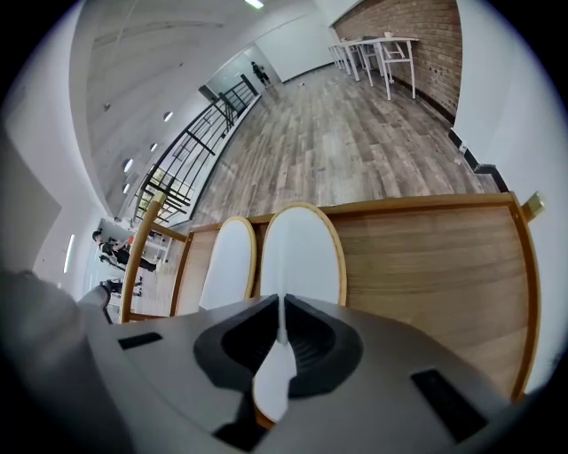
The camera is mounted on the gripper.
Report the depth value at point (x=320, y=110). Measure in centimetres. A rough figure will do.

~147 centimetres

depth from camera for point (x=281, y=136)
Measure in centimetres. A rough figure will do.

~163 centimetres

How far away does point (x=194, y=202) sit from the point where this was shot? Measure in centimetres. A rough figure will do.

~216 centimetres

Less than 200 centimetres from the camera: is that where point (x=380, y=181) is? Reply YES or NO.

YES

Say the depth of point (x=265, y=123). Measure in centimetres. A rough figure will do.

~218 centimetres

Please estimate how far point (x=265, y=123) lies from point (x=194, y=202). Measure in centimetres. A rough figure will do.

~202 centimetres

